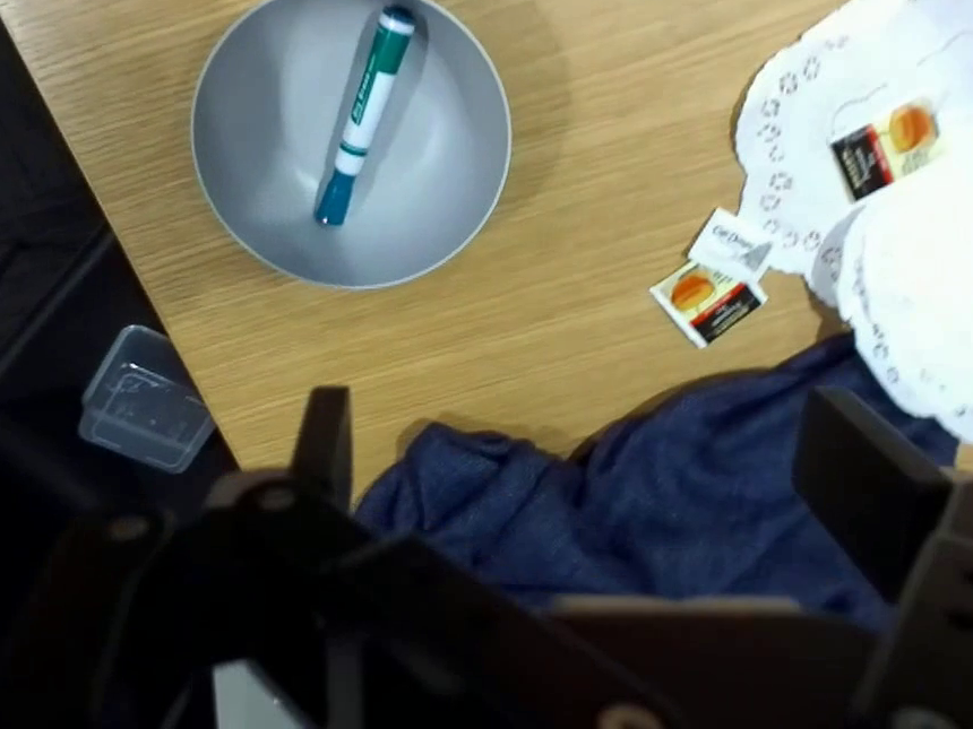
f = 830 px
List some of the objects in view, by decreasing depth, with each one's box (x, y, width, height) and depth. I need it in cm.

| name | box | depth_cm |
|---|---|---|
| clear plastic container | [78, 326, 137, 146] | 82.2 |
| dark blue cloth | [356, 336, 600, 291] | 60.0 |
| green marker | [316, 6, 99, 220] | 44.9 |

